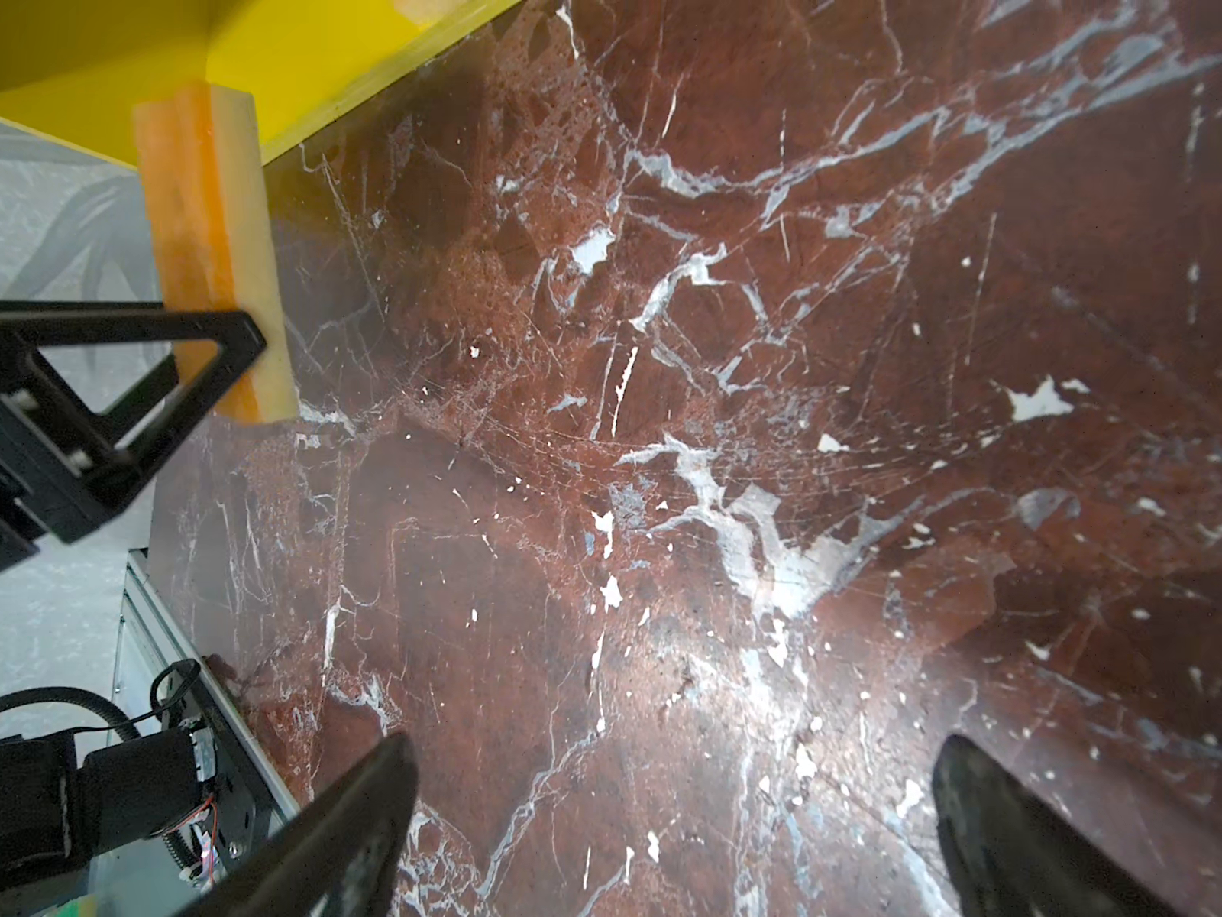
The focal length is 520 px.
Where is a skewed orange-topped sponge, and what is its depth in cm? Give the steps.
Position in the image: (201, 173)
Opposite edges: (157, 263), (273, 246)
Size in pixels = √((273 - 157)² + (263 - 246)²) = 117 px
Physical size ≈ 4.7 cm
Depth = focal length · physical size / size in pixels = 520 · 4.7 / 117 = 20.9 cm
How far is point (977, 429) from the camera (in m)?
0.130
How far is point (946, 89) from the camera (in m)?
0.136
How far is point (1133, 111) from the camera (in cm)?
11.5
